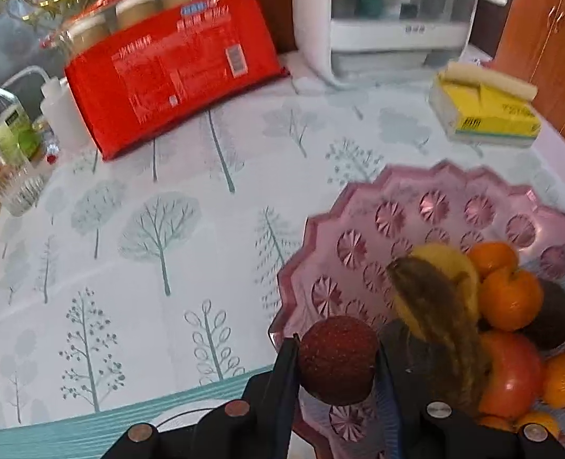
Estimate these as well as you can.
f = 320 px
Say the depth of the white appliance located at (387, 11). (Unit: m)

0.343

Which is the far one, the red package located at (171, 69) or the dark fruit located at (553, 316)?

red package

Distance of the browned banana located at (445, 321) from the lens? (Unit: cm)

15.2

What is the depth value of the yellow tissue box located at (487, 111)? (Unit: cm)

31.7

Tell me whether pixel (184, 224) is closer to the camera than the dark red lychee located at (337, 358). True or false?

False.

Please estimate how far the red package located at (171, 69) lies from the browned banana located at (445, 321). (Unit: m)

0.407

